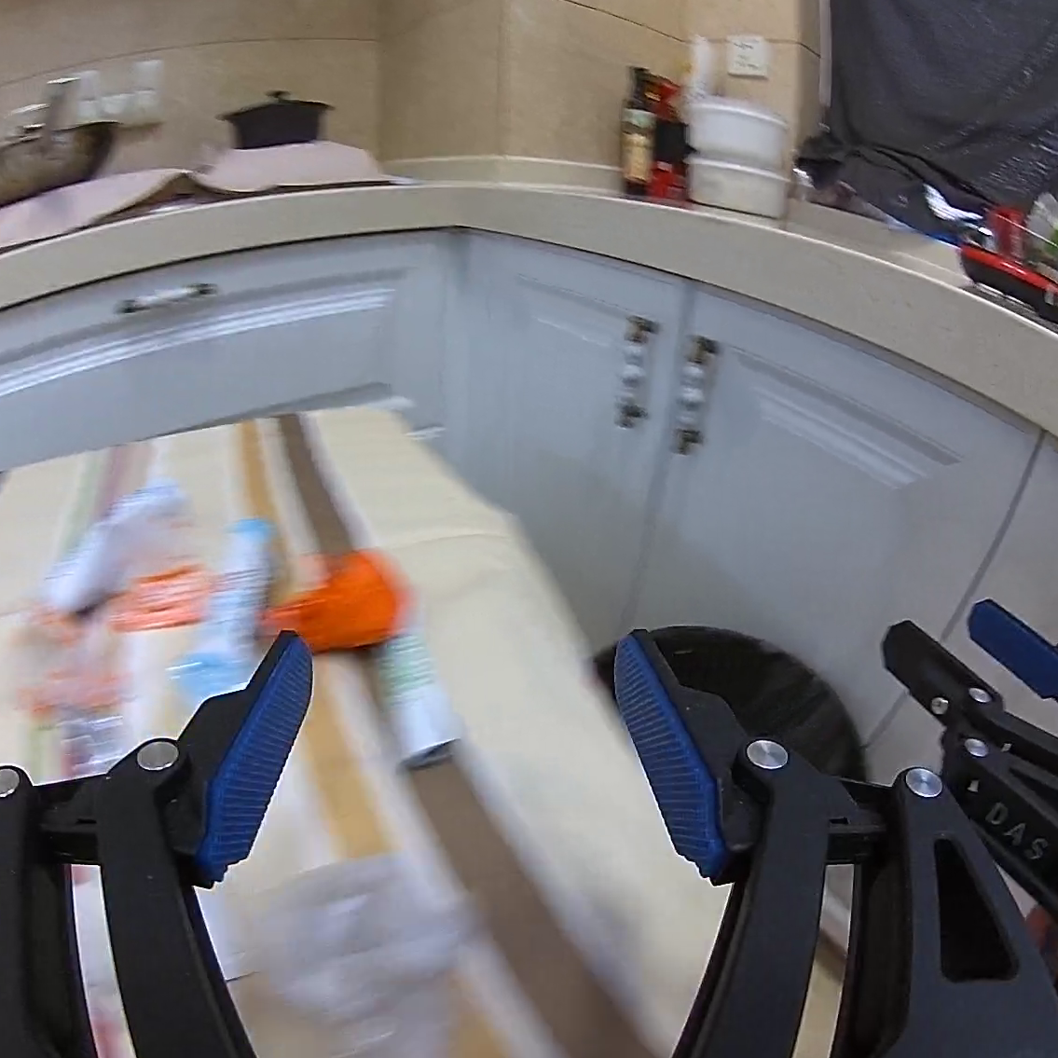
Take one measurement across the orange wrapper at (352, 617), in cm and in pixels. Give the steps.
Physical span ≈ 3.8 cm
Endpoints: (317, 581), (379, 644)
Span in pixels = √((379 − 317)² + (644 − 581)²) = 88 px
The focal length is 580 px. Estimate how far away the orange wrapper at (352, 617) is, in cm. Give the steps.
Depth = focal length × physical span / span in pixels = 580 × 3.8 / 88 = 25.0 cm
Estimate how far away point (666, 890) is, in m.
0.155
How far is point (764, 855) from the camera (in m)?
0.054
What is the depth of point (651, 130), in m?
0.788
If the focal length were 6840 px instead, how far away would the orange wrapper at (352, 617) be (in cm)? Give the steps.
Depth = focal length × physical span / span in pixels = 6840 × 3.8 / 88 = 295.4 cm
